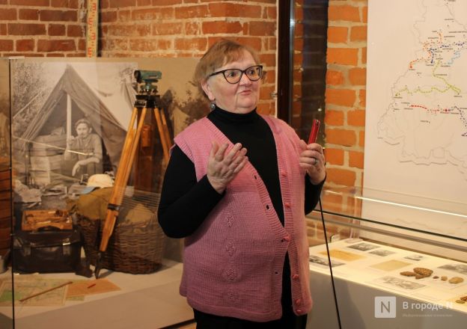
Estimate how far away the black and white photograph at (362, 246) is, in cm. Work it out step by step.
Opposite edges: (346, 247), (379, 247)
Real size ≈ 12.8 cm
Size in pixels = 379 - 346 = 33 px
Focal length ≈ 700 px
Depth = focal length × real size / size in pixels = 700 × 12.8 / 33 = 271.5 cm
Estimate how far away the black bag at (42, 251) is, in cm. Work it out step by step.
Opposite edges: (12, 252), (81, 251)
Real size ≈ 30.3 cm
Size in pixels = √((81 - 12)² + (252 - 251)²) = 69 px
Depth = focal length × real size / size in pixels = 700 × 30.3 / 69 = 307.4 cm
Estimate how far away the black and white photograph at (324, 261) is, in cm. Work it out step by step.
Opposite edges: (309, 257), (343, 264)
Real size ≈ 14.0 cm
Size in pixels = √((343 - 309)² + (264 - 257)²) = 35 px
Depth = focal length × real size / size in pixels = 700 × 14.0 / 35 = 280.0 cm
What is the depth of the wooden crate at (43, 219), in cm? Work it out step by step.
Opposite edges: (21, 220), (72, 220)
Real size ≈ 22.4 cm
Size in pixels = 72 - 21 = 51 px
Depth = focal length × real size / size in pixels = 700 × 22.4 / 51 = 307.5 cm
